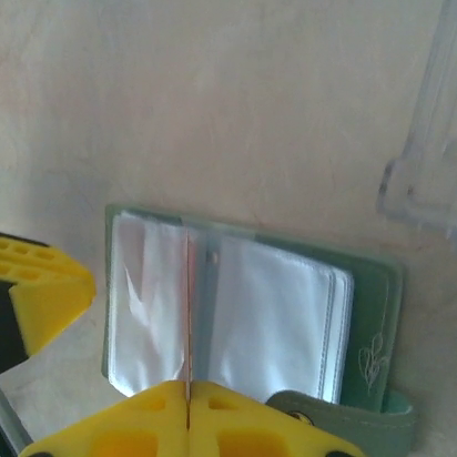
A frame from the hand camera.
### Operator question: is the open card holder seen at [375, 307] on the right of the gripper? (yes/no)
Yes

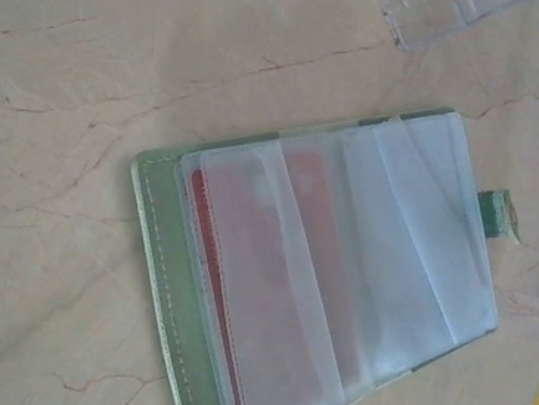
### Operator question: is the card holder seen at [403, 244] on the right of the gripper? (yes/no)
Yes

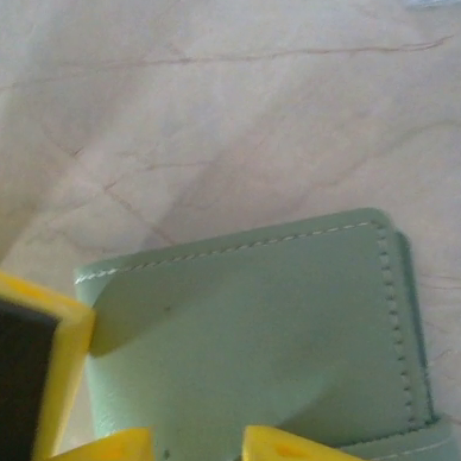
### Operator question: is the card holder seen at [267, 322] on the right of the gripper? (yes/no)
Yes

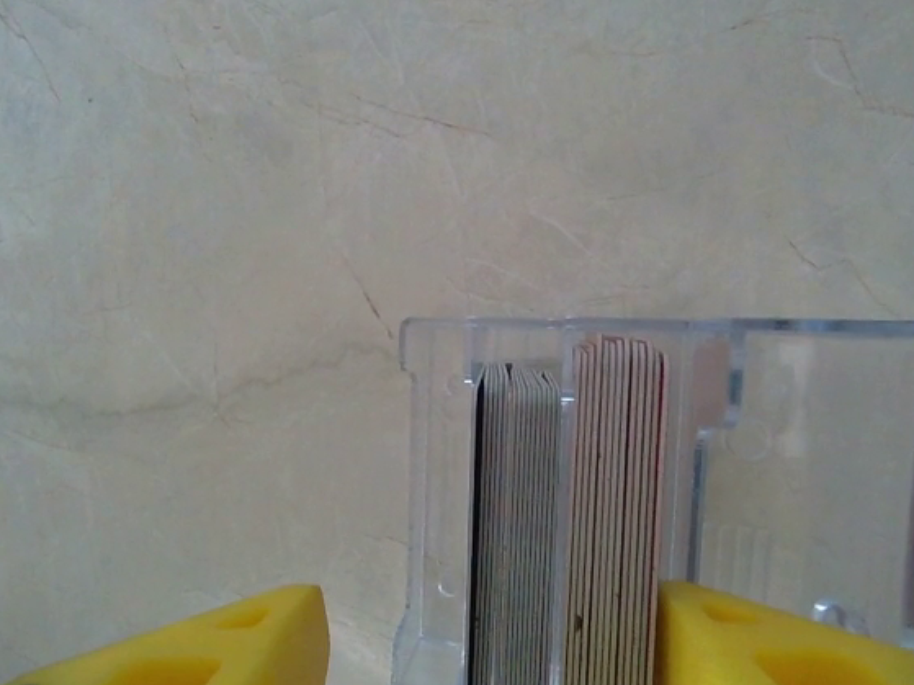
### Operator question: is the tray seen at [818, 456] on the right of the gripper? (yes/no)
Yes

